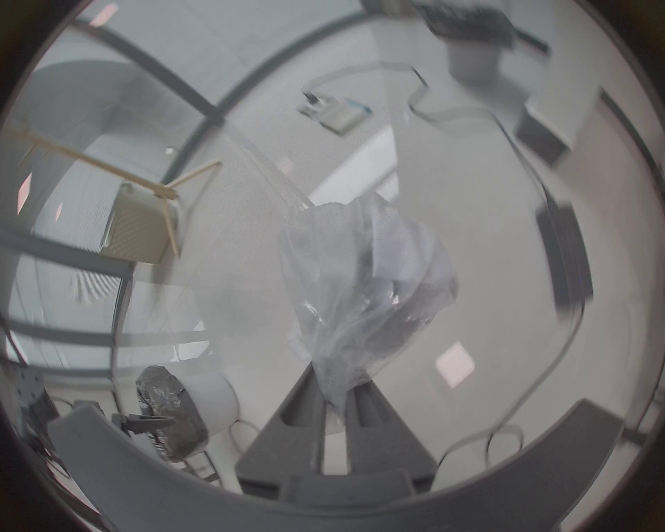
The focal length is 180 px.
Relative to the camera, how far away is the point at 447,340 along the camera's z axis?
28.7cm

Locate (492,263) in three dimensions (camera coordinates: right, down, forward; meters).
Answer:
(0.311, -0.005, 0.276)

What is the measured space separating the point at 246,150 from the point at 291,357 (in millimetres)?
772

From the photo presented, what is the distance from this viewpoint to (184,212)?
2.441 feet

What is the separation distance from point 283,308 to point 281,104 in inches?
32.90

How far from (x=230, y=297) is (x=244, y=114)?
93.3 cm

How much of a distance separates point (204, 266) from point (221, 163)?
479 mm

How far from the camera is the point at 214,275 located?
0.550 m

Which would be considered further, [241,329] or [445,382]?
[241,329]

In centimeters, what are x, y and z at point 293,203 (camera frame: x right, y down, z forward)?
(-10.5, -17.0, 46.9)

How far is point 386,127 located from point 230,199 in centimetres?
57.2

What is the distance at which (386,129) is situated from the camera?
40.3 cm

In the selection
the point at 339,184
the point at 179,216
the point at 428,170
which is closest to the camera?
the point at 428,170

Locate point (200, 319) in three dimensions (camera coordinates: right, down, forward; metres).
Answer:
(-0.478, 0.195, 0.548)

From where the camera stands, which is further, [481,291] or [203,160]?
[203,160]

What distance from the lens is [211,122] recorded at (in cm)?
80.1

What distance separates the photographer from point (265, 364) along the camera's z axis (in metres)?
0.418

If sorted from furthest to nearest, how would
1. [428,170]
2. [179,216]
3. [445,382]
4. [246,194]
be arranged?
[179,216]
[246,194]
[428,170]
[445,382]

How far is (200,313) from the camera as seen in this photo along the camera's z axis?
0.554 meters

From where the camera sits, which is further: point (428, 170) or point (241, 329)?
point (241, 329)

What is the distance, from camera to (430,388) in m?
0.278

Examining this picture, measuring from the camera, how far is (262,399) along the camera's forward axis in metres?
0.403

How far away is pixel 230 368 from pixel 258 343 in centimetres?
16.2
